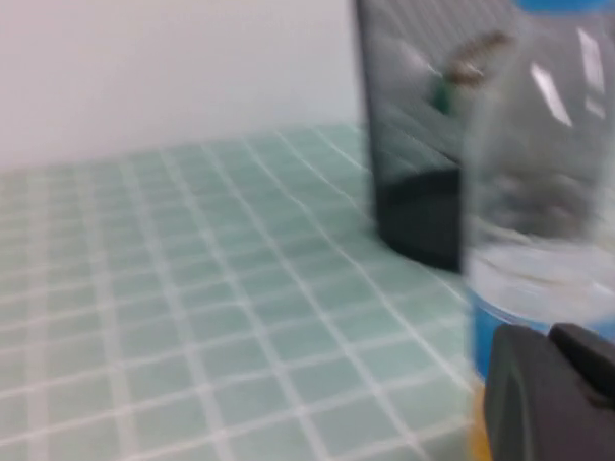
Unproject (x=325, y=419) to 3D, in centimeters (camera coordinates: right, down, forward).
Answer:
(1.0, 10.6, 34.1)

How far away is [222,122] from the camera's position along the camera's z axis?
77.1 cm

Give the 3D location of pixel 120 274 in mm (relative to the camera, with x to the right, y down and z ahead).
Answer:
(-151, 36, 495)

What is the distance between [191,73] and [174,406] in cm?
48.1

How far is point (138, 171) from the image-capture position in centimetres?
70.1

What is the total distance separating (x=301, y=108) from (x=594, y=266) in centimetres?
60.6

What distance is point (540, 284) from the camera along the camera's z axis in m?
0.232

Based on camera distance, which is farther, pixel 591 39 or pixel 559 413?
pixel 591 39

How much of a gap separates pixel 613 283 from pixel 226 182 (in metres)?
0.476

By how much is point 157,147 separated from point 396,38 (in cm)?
39.9

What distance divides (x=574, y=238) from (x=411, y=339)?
0.189 m

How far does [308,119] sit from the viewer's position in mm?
806

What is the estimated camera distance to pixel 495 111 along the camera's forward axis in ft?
0.749

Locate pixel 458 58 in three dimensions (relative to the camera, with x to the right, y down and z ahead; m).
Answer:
(0.115, -0.130, 0.471)

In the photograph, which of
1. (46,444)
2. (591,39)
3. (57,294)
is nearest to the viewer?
(591,39)

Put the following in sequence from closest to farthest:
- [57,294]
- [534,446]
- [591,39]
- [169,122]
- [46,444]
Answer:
1. [534,446]
2. [591,39]
3. [46,444]
4. [57,294]
5. [169,122]

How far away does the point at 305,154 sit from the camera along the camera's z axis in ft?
2.350

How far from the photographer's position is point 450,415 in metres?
0.338

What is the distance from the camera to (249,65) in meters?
0.753

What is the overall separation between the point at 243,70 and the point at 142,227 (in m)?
0.276

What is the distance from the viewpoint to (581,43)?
0.210 metres

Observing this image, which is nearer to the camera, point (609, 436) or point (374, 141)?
point (609, 436)

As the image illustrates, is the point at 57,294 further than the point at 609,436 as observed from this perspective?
Yes
